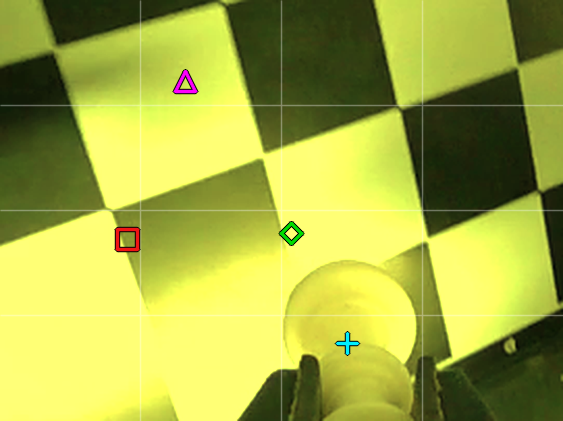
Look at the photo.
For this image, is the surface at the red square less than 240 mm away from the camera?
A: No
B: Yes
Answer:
B
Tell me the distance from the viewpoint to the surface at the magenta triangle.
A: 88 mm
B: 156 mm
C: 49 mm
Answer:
B
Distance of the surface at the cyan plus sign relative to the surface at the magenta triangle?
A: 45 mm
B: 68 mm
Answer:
B
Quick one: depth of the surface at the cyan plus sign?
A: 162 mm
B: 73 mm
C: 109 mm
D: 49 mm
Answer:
C
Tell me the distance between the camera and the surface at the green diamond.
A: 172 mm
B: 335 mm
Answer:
A
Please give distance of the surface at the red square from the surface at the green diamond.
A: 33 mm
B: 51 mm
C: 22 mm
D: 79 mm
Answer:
A
